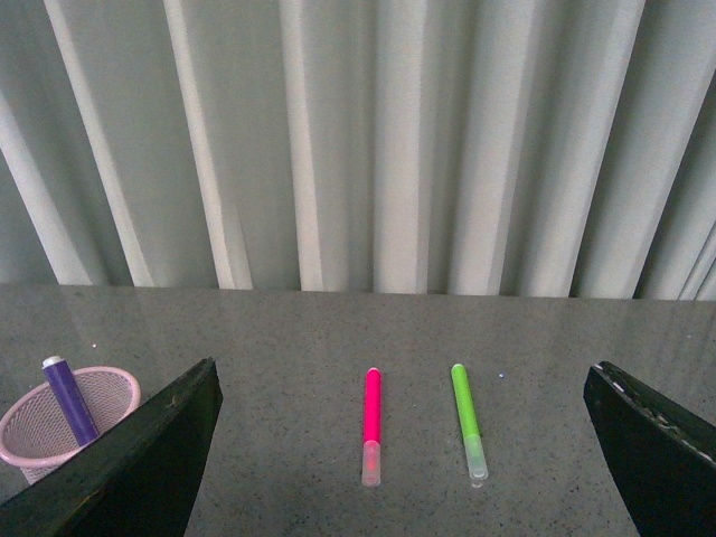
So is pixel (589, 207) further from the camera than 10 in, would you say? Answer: Yes
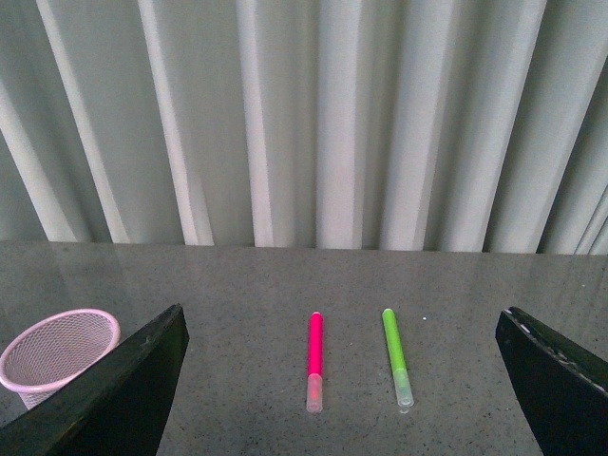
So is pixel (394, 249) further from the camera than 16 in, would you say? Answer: Yes
